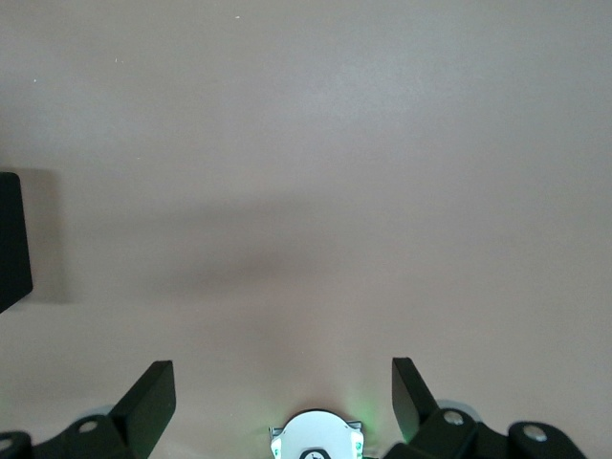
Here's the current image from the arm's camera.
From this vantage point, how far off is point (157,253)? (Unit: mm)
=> about 666 millimetres
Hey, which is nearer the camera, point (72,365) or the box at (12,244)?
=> the box at (12,244)
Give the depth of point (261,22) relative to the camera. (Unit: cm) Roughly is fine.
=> about 57 centimetres
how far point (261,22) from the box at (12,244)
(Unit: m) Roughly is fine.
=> about 0.55 metres
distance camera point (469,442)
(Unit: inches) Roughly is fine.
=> about 4 inches
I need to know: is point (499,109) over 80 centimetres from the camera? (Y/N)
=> N
